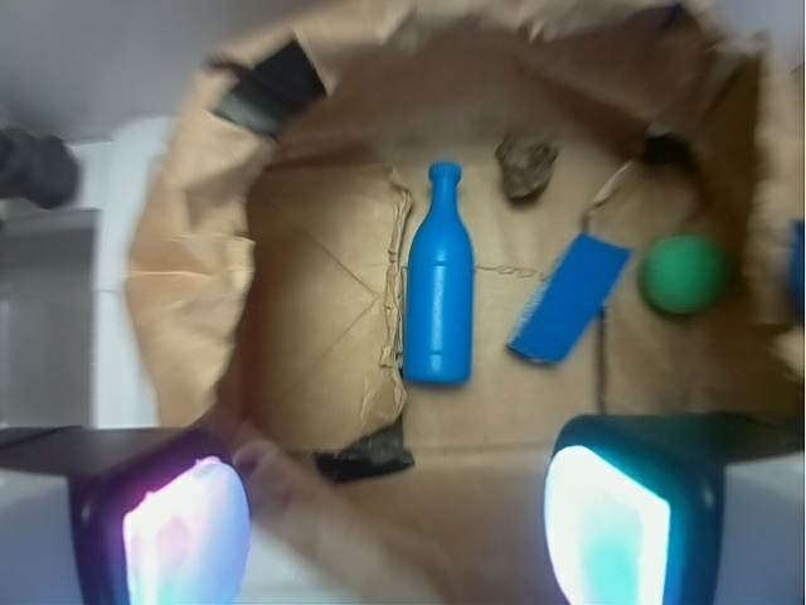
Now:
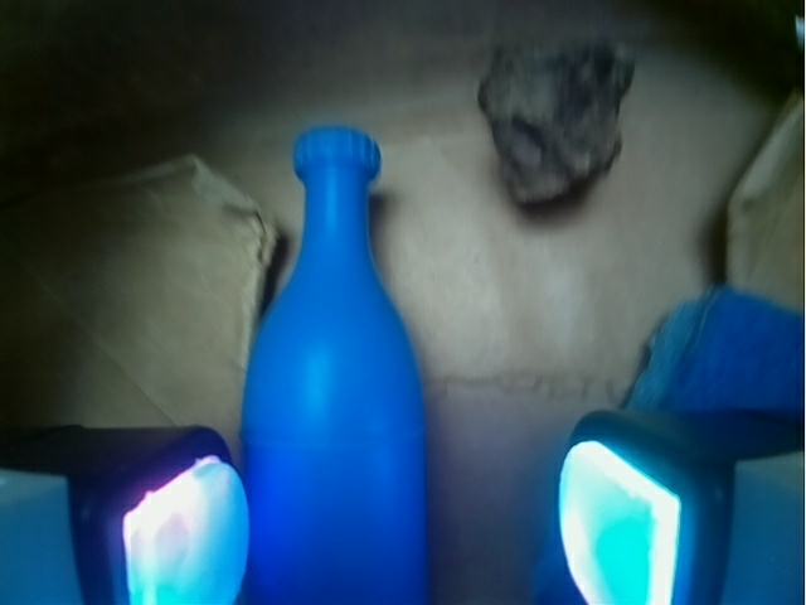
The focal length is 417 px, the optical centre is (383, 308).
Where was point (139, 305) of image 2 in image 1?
[341, 225]
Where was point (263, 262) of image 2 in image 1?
[406, 211]
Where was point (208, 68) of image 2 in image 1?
[382, 123]
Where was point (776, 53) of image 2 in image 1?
[629, 142]
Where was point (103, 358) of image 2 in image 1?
[321, 247]
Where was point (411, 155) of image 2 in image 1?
[466, 174]
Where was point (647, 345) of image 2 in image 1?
[557, 259]
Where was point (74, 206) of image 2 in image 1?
[307, 176]
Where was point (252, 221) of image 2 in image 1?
[403, 193]
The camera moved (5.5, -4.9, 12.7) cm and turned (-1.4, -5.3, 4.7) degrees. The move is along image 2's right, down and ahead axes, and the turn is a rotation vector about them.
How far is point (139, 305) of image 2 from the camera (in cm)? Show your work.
Match in image 1: (341, 225)
Lens distortion: small
Without the rotation = (341, 225) rotated by (1.4, 5.3, -4.7) degrees = (372, 217)
Parallax in x = 372 − 139 = 233 px
Pixels from centre = 372 − 383 = -11 px
Depth = (focal length × move right − pixels from centre × move ahead) ÷ parallax = (417 × 5.5 − (-11) × 12.7) ÷ 233 = (2293.5 − (-139.7)) ÷ 233 = 2433.2 ÷ 233 = 10.4 cm
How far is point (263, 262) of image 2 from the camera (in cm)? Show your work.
Match in image 1: (406, 211)
Lens distortion: small
Without the rotation = (406, 211) rotated by (1.4, 5.3, -4.7) degrees = (437, 196)
Parallax in x = 437 − 263 = 174 px
Pixels from centre = 437 − 383 = 54 px
Depth = (focal length × move right − pixels from centre × move ahead) ÷ parallax = (417 × 5.5 − 54 × 12.7) ÷ 174 = (2293.5 − 685.8) ÷ 174 = 1607.7 ÷ 174 = 9.2 cm
